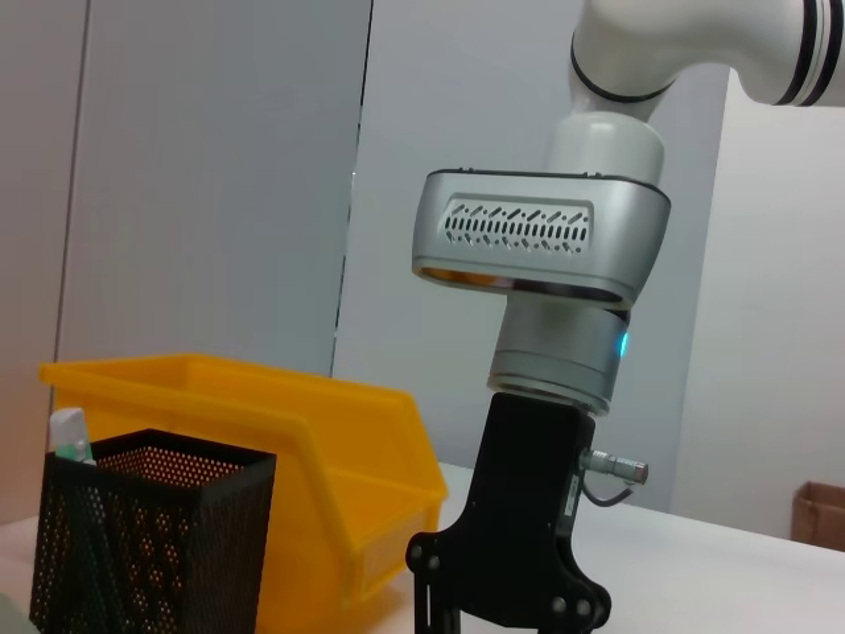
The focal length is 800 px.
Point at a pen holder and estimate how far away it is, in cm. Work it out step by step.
Position in the image: (147, 542)
Edges: (38, 526), (264, 548)
Size in pixels = √((264 - 38)² + (548 - 526)²) = 227 px
Actual size ≈ 9.7 cm
Depth = focal length · actual size / size in pixels = 800 · 9.7 / 227 = 34.2 cm
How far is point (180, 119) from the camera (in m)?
0.656
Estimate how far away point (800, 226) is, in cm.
252.4
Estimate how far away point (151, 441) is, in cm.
39.7
